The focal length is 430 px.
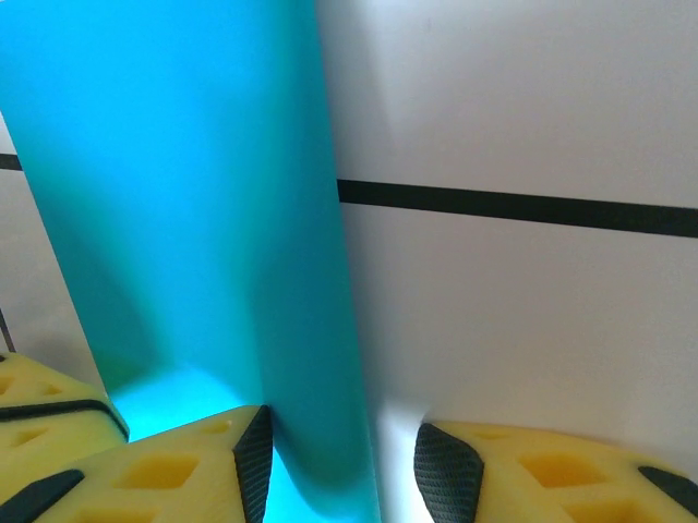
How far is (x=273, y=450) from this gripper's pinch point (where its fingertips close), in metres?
0.022

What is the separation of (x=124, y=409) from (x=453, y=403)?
91mm

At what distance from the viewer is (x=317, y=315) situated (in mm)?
75

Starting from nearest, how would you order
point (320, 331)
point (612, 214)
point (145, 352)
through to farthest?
point (612, 214) < point (320, 331) < point (145, 352)

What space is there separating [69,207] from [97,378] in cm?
5.0

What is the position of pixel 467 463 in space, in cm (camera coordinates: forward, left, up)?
(7.0, -1.9, -3.2)

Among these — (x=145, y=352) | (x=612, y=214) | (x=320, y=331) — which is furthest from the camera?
(x=145, y=352)

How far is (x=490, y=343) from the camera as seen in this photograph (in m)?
0.066

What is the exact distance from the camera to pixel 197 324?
0.089 metres

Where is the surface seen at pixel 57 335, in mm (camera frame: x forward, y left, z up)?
(115, 78, -19)

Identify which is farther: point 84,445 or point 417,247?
point 84,445

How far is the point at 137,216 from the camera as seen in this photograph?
83 mm

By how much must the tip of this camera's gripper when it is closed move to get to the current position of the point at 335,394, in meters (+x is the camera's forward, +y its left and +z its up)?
(-0.012, 0.005, 0.010)

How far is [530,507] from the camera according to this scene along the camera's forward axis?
55 mm

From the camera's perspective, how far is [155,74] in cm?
6.8

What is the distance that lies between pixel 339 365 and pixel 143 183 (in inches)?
1.94

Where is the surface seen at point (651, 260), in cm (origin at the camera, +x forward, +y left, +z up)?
(5.3, -3.8, 0.1)

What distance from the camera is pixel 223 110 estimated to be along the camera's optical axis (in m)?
0.066

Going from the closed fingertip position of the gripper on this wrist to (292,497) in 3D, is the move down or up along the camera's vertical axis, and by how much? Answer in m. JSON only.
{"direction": "down", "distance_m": 0.020}

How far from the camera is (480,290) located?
64 millimetres

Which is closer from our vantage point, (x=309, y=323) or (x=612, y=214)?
(x=612, y=214)

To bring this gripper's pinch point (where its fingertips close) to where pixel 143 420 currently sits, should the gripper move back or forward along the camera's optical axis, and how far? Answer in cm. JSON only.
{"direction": "forward", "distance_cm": 2.2}

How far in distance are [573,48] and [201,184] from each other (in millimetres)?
57

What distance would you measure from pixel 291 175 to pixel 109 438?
0.236 ft

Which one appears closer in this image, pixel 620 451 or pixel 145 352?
pixel 620 451

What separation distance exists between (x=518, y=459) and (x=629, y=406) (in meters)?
0.018

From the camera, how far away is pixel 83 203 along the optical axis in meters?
0.089
